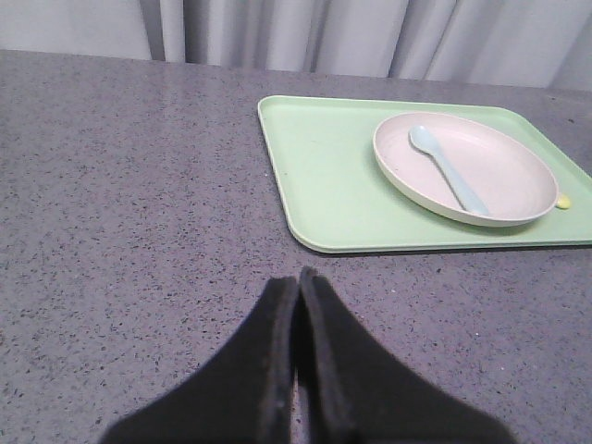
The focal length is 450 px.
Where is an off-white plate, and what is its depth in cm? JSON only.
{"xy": [514, 184], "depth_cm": 50.5}
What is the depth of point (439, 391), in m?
0.069
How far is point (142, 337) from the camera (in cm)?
29.9
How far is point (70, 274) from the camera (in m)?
0.329
